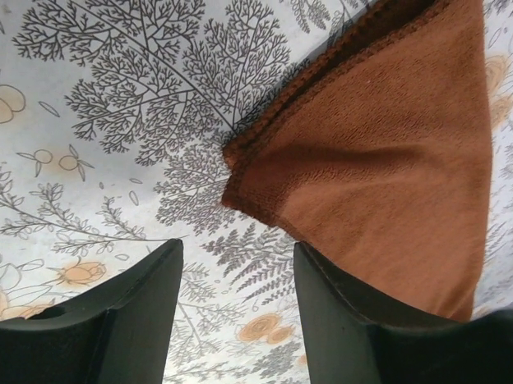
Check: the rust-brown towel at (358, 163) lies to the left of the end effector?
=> nope
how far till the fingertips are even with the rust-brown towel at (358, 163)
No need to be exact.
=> 6 centimeters
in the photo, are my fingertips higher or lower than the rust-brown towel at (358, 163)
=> lower
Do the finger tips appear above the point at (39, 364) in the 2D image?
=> yep
